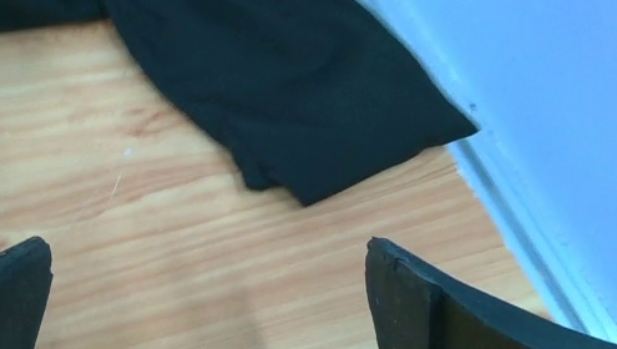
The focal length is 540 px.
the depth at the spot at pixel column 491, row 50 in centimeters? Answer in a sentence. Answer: I'd estimate 39.4 cm.
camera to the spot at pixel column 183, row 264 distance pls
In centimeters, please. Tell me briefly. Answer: About 26.2 cm from the camera.
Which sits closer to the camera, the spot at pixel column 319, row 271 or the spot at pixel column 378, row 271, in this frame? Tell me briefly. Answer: The spot at pixel column 378, row 271, it seems.
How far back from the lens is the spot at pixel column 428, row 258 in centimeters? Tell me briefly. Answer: About 29.9 cm from the camera.
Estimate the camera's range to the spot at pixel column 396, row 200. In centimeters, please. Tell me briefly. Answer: About 31.5 cm from the camera.
